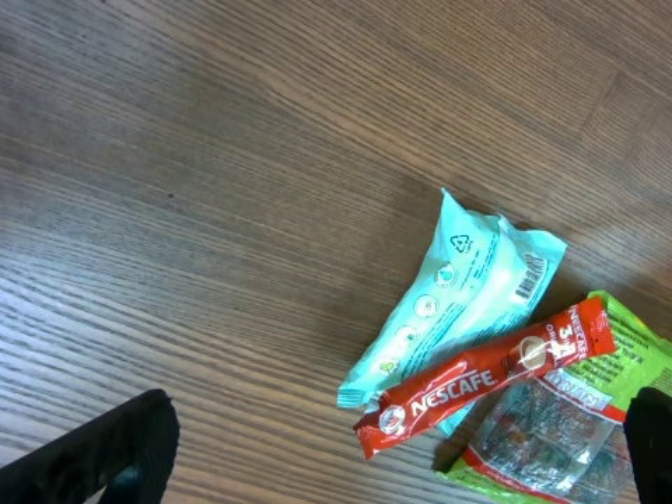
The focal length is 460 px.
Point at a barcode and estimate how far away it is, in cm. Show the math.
Position in the image: (535, 263)
Edges: (525, 300), (536, 258)
Span in pixels = √((536 − 525)² + (300 − 258)²) = 43 px
Actual span ≈ 2.3 cm
Distance = focal length × actual span / span in pixels = 460 × 2.3 / 43 = 24.6 cm
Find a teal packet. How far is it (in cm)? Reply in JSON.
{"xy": [473, 296], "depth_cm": 23.0}
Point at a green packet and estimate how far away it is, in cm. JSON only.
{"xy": [545, 455], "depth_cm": 28.9}
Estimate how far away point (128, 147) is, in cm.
20.3
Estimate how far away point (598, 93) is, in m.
0.25
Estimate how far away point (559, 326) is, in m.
0.25
